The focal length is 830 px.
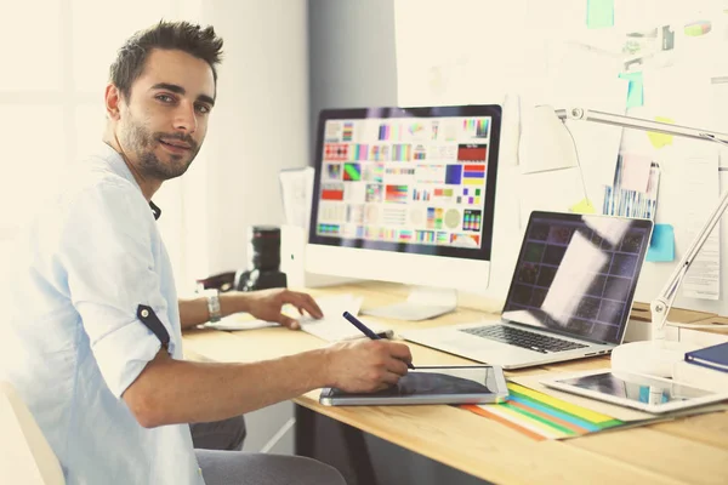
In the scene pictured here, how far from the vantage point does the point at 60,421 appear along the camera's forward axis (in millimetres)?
1329

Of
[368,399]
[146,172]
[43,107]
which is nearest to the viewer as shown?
[368,399]

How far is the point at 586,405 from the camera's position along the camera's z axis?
129cm

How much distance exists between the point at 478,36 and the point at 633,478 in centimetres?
158

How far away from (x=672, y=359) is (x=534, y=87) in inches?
38.9

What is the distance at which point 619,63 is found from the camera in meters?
1.96

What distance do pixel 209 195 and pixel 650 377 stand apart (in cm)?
170

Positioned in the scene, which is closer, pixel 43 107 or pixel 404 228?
pixel 404 228

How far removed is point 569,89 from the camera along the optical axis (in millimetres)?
2082

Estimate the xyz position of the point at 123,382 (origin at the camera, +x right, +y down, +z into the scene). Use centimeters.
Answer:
(-34, 20, 118)

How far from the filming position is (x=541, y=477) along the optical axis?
1023mm

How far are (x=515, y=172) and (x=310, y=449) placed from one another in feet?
3.31

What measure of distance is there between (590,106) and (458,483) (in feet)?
3.56

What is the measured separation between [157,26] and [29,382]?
2.30ft

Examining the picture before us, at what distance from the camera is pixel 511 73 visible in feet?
7.38

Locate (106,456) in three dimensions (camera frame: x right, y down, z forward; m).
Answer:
(-0.42, 0.35, 1.35)

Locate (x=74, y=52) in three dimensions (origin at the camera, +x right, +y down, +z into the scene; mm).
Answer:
(-874, -574, 2521)

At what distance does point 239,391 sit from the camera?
126cm

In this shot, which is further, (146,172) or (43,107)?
(43,107)

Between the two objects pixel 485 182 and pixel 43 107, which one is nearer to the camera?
pixel 485 182

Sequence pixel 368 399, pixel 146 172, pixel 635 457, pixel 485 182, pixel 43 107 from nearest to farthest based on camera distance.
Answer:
1. pixel 635 457
2. pixel 368 399
3. pixel 146 172
4. pixel 485 182
5. pixel 43 107

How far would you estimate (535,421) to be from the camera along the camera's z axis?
1.23 meters

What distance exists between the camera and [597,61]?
2.01 meters
